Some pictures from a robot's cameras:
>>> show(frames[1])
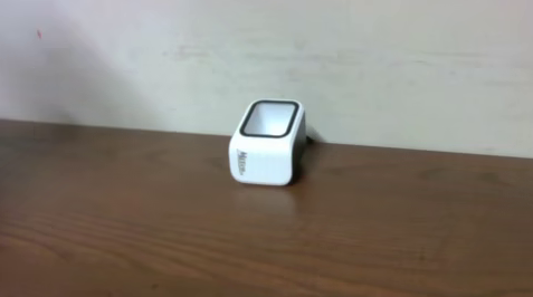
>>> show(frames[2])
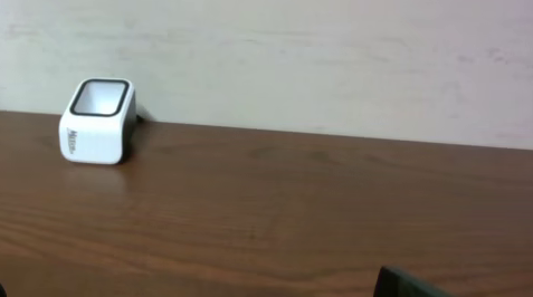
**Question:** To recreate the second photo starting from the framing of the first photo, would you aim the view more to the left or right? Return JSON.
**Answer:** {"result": "right"}

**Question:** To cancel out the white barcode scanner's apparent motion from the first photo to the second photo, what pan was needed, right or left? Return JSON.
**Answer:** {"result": "left"}

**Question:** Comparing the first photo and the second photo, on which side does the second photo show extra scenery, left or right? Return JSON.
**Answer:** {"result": "right"}

